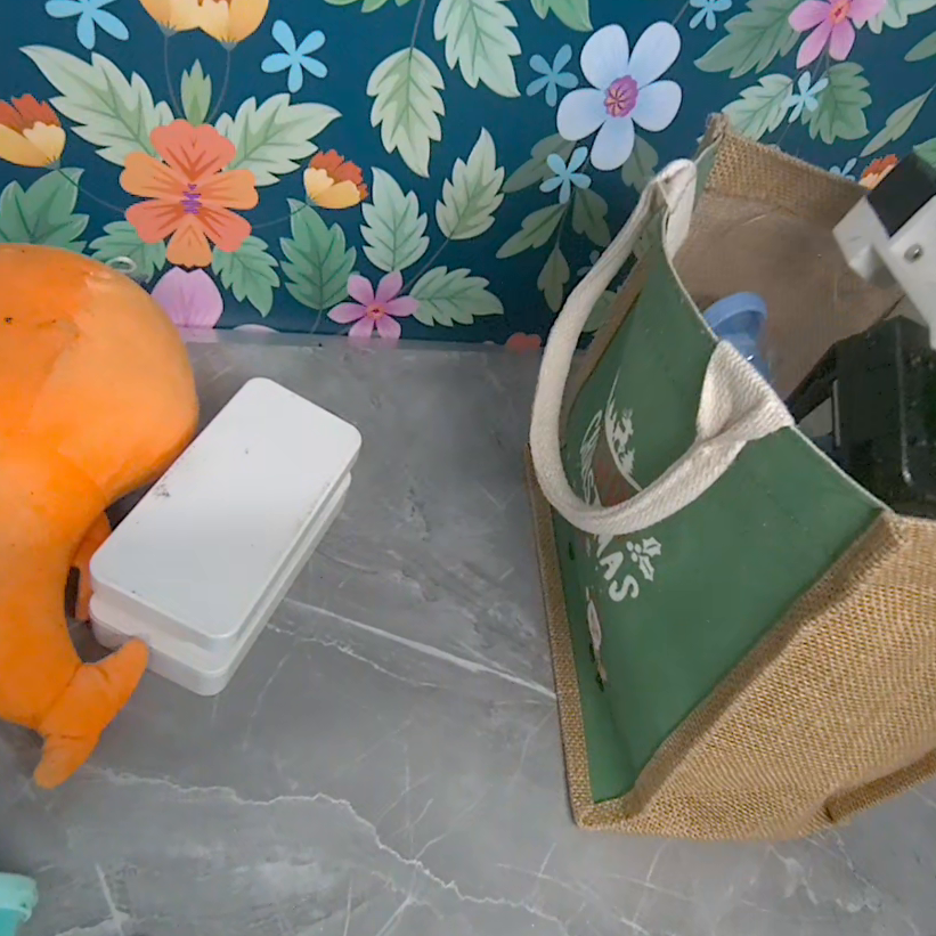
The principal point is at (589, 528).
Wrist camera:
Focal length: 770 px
How is the orange plush toy positioned relative to the camera? Give its x, y, z in inches, where the axes are x right, y down, z forward.
=> -8.4, -2.7, 12.4
